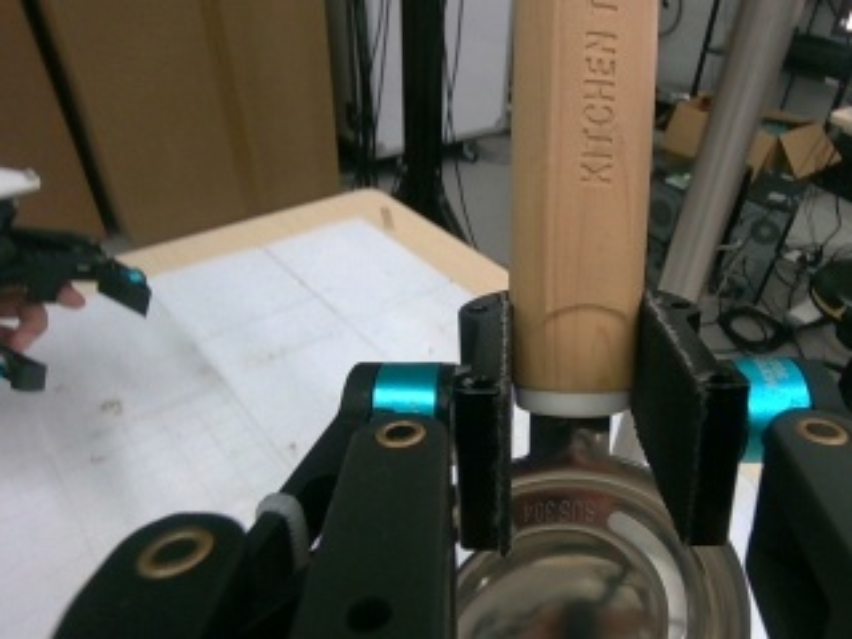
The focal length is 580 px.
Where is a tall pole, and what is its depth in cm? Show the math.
Pixel: (722, 147)
Edges: (703, 139), (746, 152)
Apparent span = √((746 − 703)² + (152 − 139)²) = 45 px
Actual span ≈ 1.5 cm
Depth = focal length × actual span / apparent span = 580 × 1.5 / 45 = 19.3 cm
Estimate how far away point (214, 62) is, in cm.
173.0
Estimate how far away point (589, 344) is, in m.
0.096
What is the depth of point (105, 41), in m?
1.524
